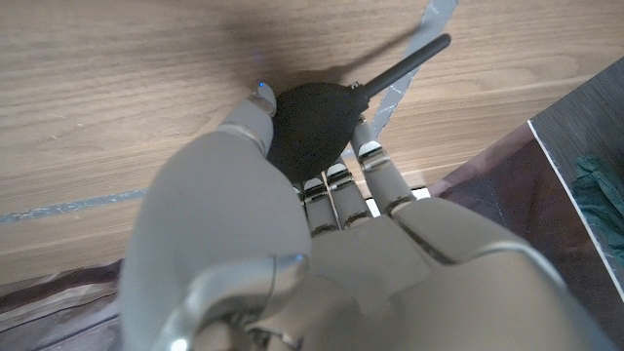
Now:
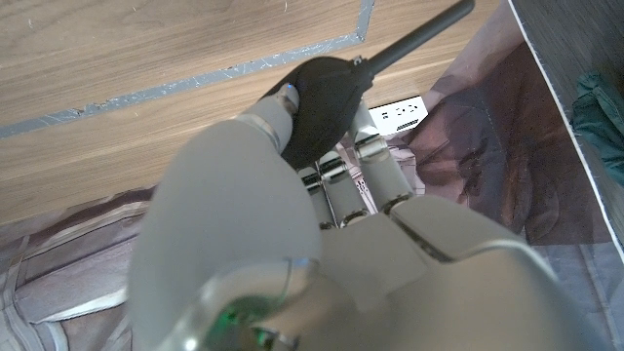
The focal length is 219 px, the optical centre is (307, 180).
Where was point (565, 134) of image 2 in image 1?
[592, 250]
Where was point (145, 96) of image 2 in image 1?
[87, 203]
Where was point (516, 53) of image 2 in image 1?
[526, 150]
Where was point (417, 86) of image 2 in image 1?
[425, 180]
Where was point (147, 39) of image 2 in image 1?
[80, 161]
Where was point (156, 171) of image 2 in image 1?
[114, 253]
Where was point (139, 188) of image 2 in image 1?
[93, 266]
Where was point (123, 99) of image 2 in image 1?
[55, 208]
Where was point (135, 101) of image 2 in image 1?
[73, 208]
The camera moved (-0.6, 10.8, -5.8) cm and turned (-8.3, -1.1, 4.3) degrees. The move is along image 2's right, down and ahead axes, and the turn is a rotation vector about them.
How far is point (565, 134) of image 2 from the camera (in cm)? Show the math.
Match in image 1: (592, 250)
Lens distortion: small, but non-square pixels can throw off triangulation
Estimated depth ~ 44.2 cm
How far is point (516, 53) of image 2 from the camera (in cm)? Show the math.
Match in image 1: (526, 150)
Lens distortion: small, but non-square pixels can throw off triangulation
Estimated depth ~ 51.3 cm
